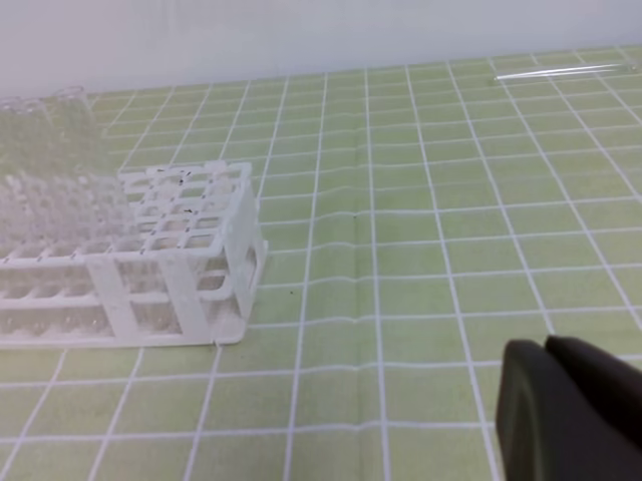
**Question:** The spot at (358, 178) closer than 100 centimeters to the lens? (Y/N)
**Answer:** Y.

**Question:** Is the spot at (94, 110) further away from the camera than the spot at (35, 301)? (Y/N)
**Answer:** Y.

**Question:** Is the camera more than 60 centimeters away from the spot at (469, 228)? (Y/N)
**Answer:** N.

**Question:** the camera and the spot at (171, 350) less than 65 centimeters apart? (Y/N)
**Answer:** Y.

**Question:** What distance is the spot at (434, 267) from the camera at, in centimeters?
**Answer:** 38.8 centimeters.

**Question:** Where along the depth axis is the spot at (590, 343), counting from the camera, in centimeters?
**Answer:** 31.9 centimeters.

